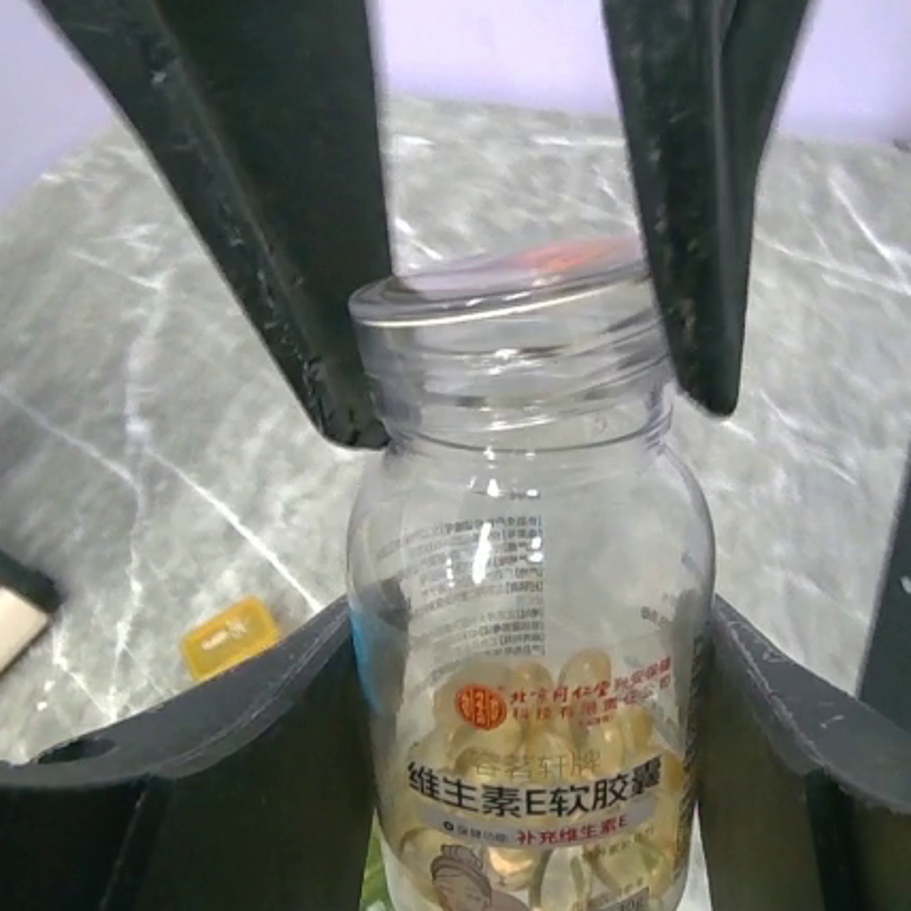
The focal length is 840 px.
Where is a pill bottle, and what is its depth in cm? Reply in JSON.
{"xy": [533, 554], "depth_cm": 9.8}
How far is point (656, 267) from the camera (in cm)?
8.4
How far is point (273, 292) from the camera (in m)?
0.092
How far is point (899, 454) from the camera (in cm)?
42.5
